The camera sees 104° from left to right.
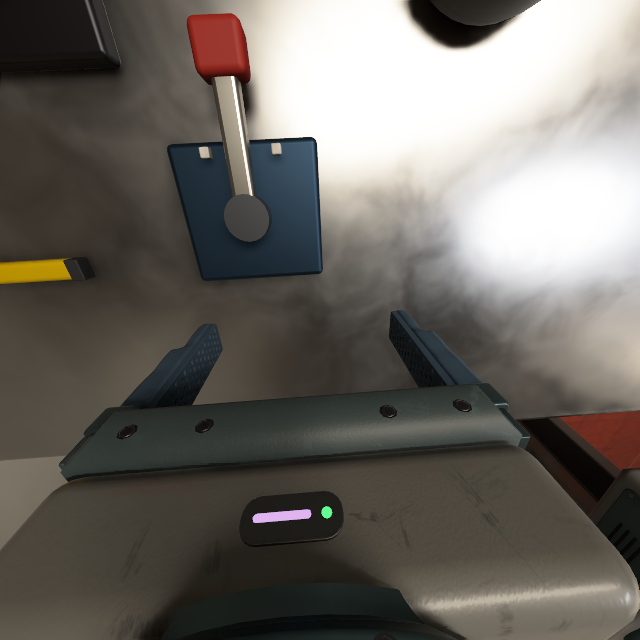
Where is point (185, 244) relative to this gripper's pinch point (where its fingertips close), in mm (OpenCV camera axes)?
(-96, -66, 31)

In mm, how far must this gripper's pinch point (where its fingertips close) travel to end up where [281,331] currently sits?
74

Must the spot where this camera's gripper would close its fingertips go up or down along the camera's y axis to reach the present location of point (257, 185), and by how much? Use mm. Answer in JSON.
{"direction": "up", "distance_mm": 97}

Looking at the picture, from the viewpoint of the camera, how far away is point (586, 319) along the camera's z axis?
0.243 m

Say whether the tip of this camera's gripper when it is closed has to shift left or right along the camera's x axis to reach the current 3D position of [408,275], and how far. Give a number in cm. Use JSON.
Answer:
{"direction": "right", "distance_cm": 8.6}

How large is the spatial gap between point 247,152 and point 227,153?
0.44 inches

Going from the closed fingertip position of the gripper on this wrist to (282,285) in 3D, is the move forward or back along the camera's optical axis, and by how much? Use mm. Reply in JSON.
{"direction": "forward", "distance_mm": 49}

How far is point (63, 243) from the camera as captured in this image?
0.190m

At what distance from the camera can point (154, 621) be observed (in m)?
0.036

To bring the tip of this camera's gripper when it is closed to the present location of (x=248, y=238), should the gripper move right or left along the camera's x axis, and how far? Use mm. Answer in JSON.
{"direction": "left", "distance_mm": 37}

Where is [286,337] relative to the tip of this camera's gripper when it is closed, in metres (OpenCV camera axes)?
(-0.022, 0.010, 0.072)

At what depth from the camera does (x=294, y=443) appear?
6.1 centimetres

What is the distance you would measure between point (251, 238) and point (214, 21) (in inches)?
3.87

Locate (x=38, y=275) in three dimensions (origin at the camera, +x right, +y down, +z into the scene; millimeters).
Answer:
(-215, -34, 190)

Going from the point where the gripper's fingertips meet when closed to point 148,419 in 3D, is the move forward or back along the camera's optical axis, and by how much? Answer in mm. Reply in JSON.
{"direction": "back", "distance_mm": 93}

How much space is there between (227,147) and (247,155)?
11mm

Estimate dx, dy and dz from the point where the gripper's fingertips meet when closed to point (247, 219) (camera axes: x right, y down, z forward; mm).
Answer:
(-36, -71, -6)

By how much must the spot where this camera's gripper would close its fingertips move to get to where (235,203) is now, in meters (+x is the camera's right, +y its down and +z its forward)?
(-0.043, -0.079, -0.010)

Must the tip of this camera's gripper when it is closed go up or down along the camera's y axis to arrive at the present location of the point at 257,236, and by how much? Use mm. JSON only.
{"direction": "up", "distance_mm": 61}

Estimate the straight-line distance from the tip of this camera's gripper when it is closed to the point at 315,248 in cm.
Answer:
6.5
